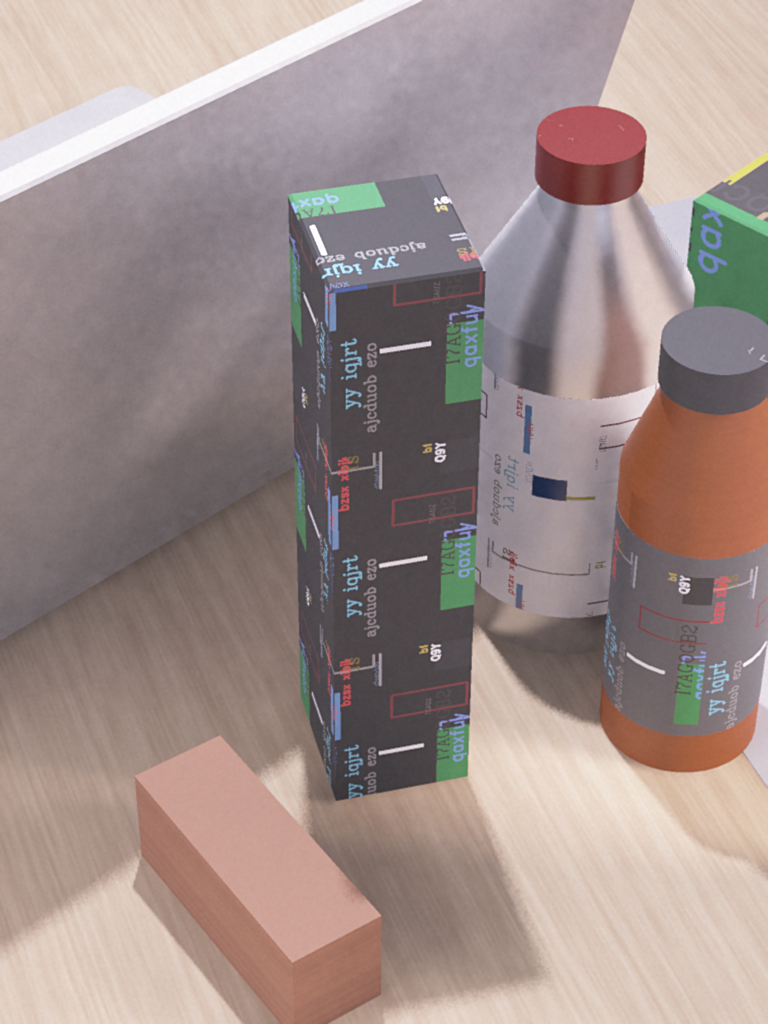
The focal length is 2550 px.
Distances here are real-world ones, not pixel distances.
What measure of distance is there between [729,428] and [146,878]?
20.2cm

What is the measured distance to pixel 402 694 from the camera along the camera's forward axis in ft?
2.317

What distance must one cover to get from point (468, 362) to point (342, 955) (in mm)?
155

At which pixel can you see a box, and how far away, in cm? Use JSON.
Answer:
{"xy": [386, 477], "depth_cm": 65.4}

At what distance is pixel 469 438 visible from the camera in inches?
25.71

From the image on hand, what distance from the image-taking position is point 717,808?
72.6 centimetres

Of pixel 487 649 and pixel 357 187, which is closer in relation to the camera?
pixel 357 187

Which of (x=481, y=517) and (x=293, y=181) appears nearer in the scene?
(x=293, y=181)

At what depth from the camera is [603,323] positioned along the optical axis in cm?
69.9

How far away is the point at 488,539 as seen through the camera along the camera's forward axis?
2.492ft

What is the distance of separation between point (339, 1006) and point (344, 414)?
0.156 m

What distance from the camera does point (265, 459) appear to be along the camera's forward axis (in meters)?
0.820

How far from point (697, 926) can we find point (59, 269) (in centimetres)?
24.6

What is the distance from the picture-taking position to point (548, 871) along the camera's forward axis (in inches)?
27.88

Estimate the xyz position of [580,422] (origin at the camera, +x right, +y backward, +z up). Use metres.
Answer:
(0.055, -0.716, 0.025)

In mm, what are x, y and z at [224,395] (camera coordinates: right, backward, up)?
(-48, -768, 35)

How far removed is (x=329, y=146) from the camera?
707mm
